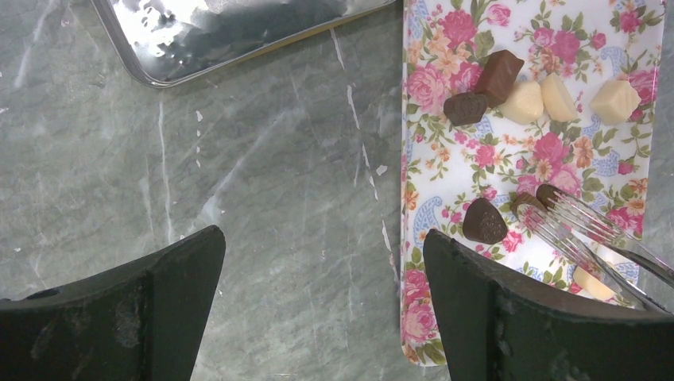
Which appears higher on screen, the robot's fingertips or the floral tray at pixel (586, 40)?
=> The floral tray at pixel (586, 40) is higher in the image.
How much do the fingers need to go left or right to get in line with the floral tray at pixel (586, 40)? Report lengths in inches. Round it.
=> I'd say 8 inches to the right.
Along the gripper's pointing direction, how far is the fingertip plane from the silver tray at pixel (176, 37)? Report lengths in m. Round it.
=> Roughly 0.12 metres.
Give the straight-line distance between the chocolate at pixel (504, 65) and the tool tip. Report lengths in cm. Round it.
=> About 19 centimetres.
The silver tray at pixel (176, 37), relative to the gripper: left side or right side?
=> left
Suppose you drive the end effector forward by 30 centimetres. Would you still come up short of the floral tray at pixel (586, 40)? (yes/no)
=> No
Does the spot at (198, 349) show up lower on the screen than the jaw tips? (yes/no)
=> Yes.
